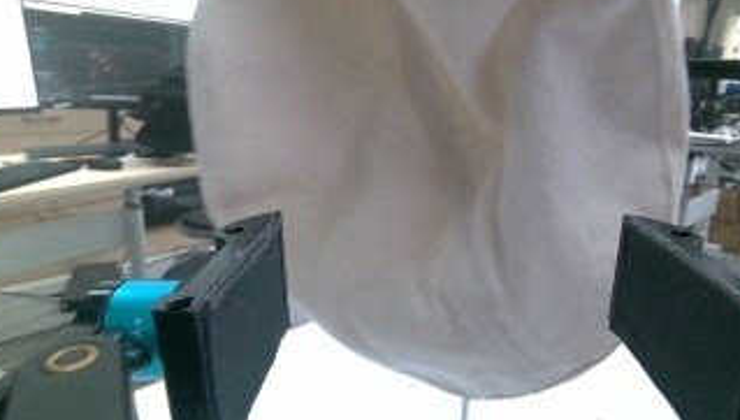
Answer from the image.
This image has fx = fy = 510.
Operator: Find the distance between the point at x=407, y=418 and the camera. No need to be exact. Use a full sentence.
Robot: The distance between the camera and the point at x=407, y=418 comes out to 445 mm.
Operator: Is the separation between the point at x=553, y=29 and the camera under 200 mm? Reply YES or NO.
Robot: YES
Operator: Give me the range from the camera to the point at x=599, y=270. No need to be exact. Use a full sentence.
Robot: As far as I can tell, the point at x=599, y=270 is 169 mm from the camera.
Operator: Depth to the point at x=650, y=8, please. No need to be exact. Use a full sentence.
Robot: As far as I can tell, the point at x=650, y=8 is 157 mm from the camera.
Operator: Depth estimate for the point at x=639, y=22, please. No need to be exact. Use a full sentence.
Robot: The estimated depth of the point at x=639, y=22 from the camera is 159 mm.
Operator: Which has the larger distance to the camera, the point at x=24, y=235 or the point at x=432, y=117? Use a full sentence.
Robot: For the point at x=24, y=235 versus the point at x=432, y=117, the deeper object is the point at x=24, y=235.
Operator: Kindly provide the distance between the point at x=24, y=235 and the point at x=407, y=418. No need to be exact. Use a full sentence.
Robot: A straight line from the point at x=24, y=235 to the point at x=407, y=418 would be 1733 mm long.
